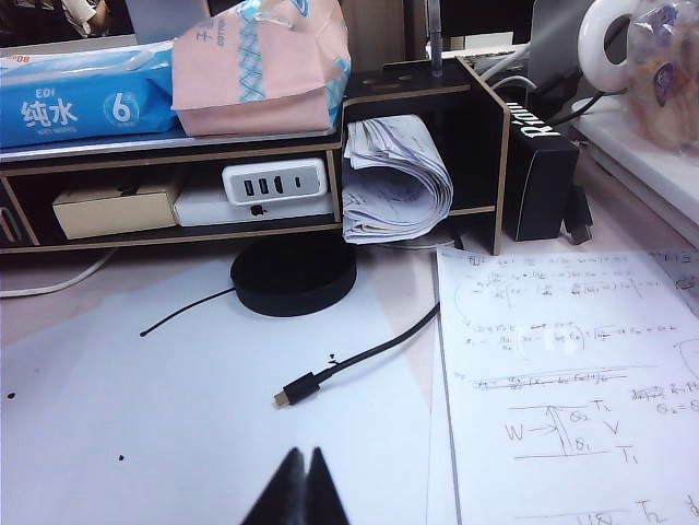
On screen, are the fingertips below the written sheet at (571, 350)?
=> yes
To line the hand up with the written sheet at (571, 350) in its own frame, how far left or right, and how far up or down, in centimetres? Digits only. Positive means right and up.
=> (13.9, -12.7)
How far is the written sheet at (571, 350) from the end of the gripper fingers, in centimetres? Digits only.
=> 25.7
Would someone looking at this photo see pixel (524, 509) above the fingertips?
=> no
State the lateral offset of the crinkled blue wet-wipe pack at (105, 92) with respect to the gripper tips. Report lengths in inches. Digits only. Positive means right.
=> -6.8
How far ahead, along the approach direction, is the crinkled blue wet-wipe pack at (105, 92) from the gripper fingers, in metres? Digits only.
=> 0.294
